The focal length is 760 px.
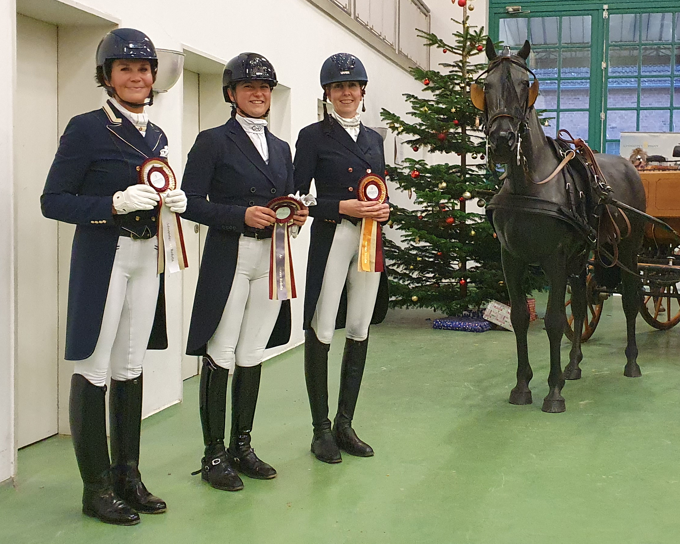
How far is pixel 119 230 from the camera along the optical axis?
8.76ft

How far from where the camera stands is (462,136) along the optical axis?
7602 millimetres

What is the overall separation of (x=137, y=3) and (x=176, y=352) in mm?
1967

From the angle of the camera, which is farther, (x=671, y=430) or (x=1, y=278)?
(x=671, y=430)

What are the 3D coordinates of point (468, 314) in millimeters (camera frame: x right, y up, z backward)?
(1302, -435, -7730)

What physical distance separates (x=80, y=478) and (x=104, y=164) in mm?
1445

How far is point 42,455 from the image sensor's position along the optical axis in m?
3.59

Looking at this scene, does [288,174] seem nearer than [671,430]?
Yes

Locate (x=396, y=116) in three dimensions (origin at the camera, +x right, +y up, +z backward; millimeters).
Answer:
(568, 1568, -7691)

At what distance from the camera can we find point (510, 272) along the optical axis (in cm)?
462

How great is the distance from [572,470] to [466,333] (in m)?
3.89

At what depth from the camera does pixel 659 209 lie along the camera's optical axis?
19.4 ft

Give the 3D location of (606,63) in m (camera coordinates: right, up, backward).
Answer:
(3.90, 3.06, -11.13)

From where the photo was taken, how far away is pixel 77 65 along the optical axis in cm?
387

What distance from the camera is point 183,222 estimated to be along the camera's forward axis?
5250 millimetres

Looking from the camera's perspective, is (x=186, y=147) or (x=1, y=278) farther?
(x=186, y=147)

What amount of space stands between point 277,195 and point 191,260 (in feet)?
7.52

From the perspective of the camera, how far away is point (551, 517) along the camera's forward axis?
2.88 metres

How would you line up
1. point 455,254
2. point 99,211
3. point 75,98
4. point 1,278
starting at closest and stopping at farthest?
1. point 99,211
2. point 1,278
3. point 75,98
4. point 455,254

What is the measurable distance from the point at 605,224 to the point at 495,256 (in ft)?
9.15

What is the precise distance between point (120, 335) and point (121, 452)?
0.46m

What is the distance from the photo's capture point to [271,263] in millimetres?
3064

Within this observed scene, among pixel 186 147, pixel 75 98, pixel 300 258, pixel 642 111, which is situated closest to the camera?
pixel 75 98
